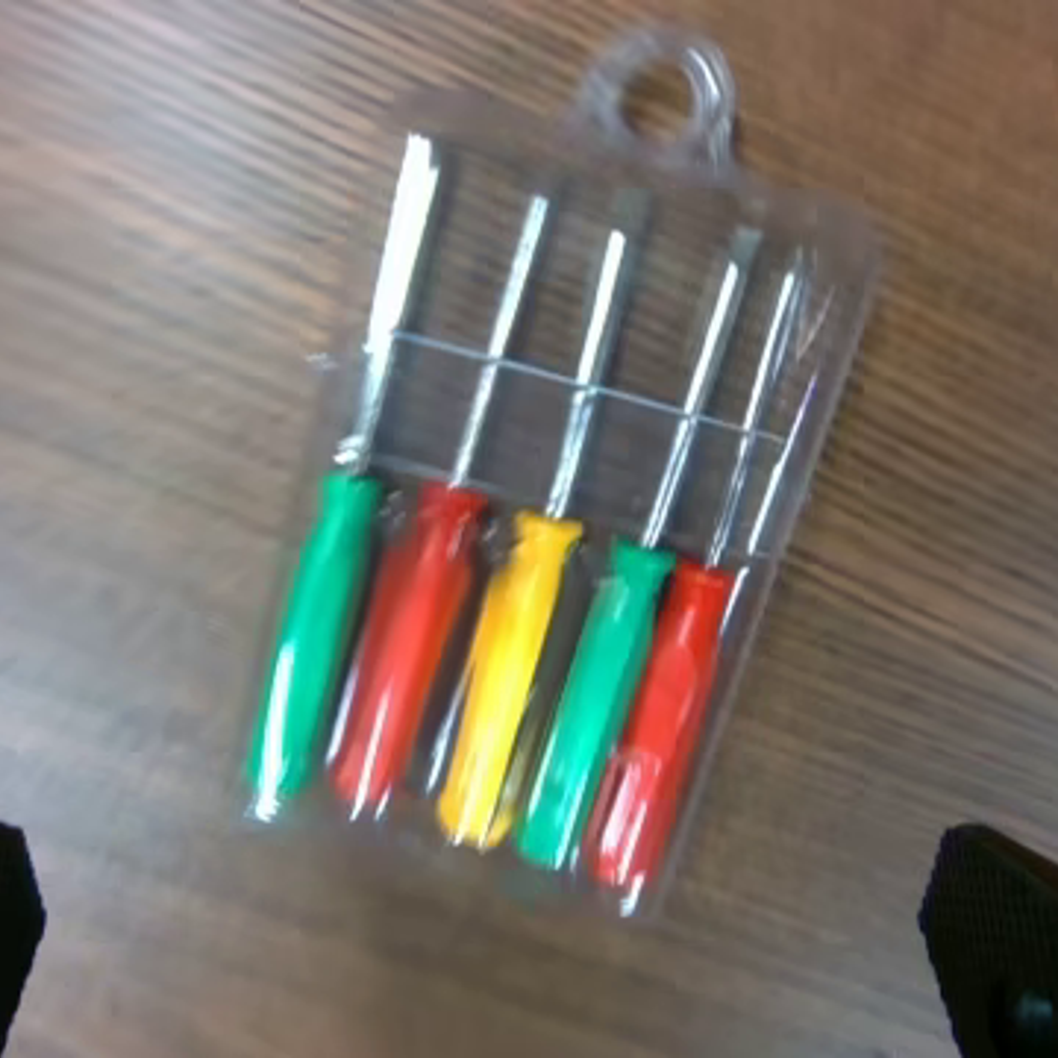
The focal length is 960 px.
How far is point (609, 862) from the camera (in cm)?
16.5
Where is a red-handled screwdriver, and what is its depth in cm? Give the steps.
Pixel: (648, 768)
Edge pixels: (614, 886), (801, 261)
Apparent size = √((801 - 614)² + (886 - 261)²) = 652 px
True size ≈ 10.8 cm
Distance from the camera = focal length · true size / apparent size = 960 · 10.8 / 652 = 15.9 cm
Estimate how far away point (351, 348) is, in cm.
15.0
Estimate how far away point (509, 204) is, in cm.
14.5
